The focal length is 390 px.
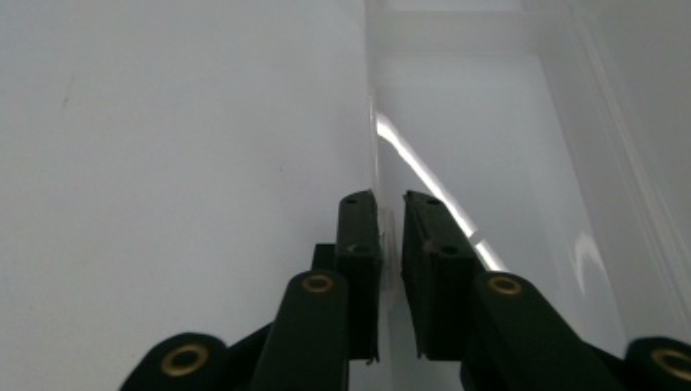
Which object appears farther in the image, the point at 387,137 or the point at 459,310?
the point at 387,137

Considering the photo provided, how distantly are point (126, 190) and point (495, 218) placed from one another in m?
0.119

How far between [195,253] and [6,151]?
8.0 centimetres

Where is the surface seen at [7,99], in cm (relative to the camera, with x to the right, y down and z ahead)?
(-12.4, -3.5, 14.2)

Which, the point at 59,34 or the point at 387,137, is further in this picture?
the point at 59,34

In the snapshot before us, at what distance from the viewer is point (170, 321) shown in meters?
0.108

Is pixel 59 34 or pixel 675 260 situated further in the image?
pixel 59 34

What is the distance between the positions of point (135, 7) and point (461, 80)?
13.9 cm

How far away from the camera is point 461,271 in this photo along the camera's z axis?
0.221 ft

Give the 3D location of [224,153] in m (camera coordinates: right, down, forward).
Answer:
(-0.041, -0.015, 0.132)

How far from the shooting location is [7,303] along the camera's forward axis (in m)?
0.110

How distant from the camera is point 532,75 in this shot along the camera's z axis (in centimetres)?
14.6

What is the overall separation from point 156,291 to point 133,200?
32mm

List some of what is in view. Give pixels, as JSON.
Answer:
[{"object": "clear box", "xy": [472, 160]}]

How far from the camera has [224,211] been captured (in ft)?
0.401

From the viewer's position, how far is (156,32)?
15.7 centimetres

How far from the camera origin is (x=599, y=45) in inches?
6.13

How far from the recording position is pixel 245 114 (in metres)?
0.139
